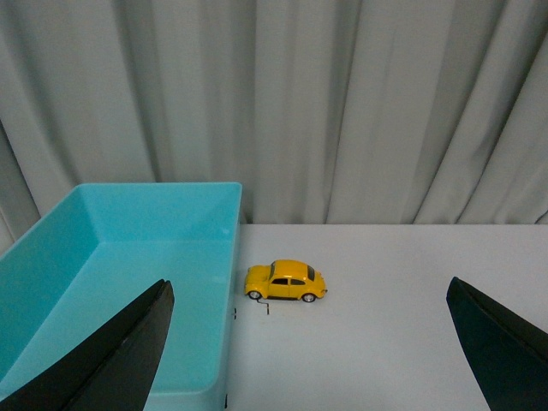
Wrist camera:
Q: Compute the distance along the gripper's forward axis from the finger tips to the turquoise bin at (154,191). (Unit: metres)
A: 0.374
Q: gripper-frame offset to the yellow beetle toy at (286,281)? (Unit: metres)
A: 0.008 to the right, 0.223 down, 0.251 forward
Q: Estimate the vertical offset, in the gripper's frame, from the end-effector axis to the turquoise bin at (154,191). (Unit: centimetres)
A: 15.8 down
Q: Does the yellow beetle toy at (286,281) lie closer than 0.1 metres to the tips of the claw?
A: no
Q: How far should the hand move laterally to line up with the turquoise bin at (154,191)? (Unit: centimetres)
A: 18.4 to the left
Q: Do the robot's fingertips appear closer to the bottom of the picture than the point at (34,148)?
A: yes
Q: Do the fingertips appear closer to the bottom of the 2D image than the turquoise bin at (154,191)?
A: yes
